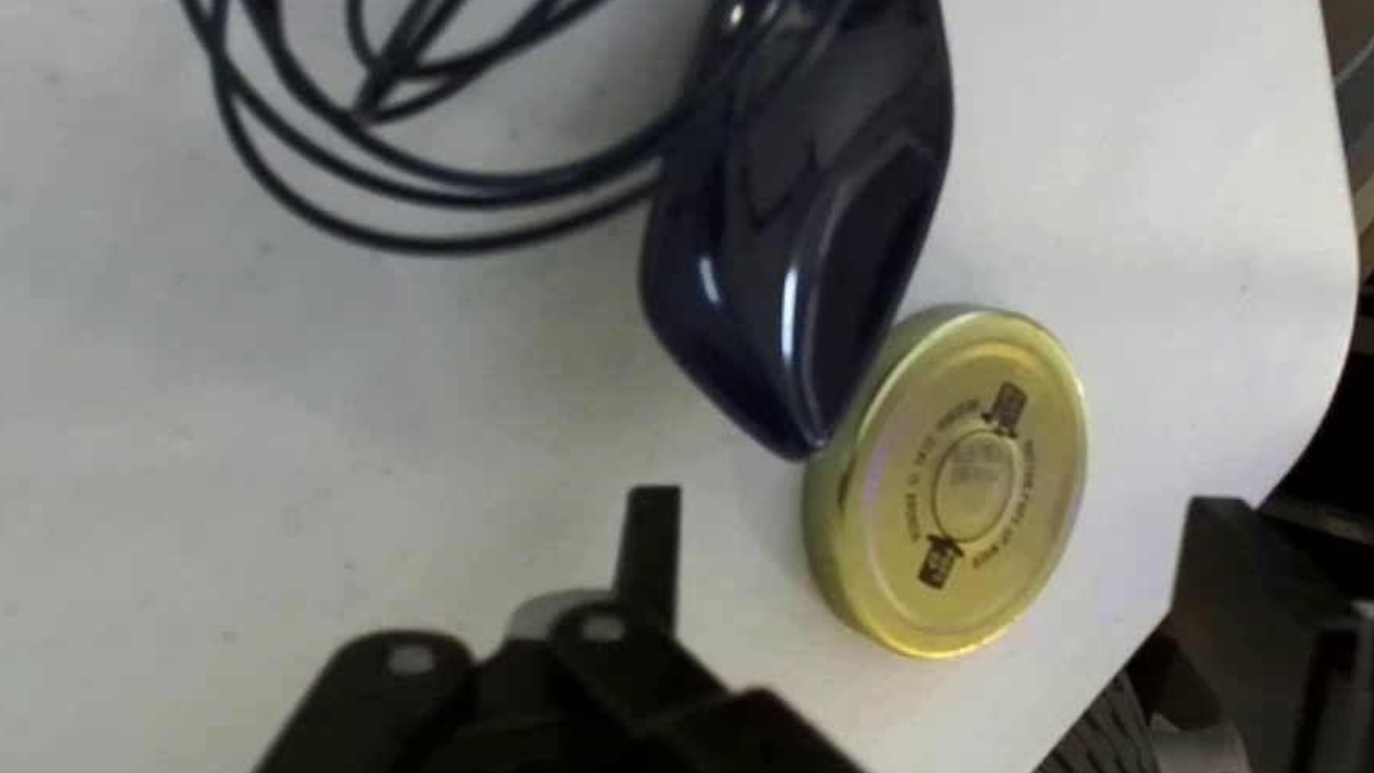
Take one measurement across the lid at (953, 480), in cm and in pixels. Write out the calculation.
Physical size ~ 6.5 cm
Endpoints: (861, 631), (1045, 331)
Apparent size = sqrt((1045 - 861)**2 + (631 - 331)**2) = 352 px
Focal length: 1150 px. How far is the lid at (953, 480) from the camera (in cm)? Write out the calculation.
Distance = focal length * physical size / apparent size = 1150 * 6.5 / 352 = 21.2 cm
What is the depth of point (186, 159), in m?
0.13
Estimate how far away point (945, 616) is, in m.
0.21
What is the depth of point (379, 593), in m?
0.16
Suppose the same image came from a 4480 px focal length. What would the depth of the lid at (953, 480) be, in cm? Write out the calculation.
Distance = focal length * physical size / apparent size = 4480 * 6.5 / 352 = 82.7 cm
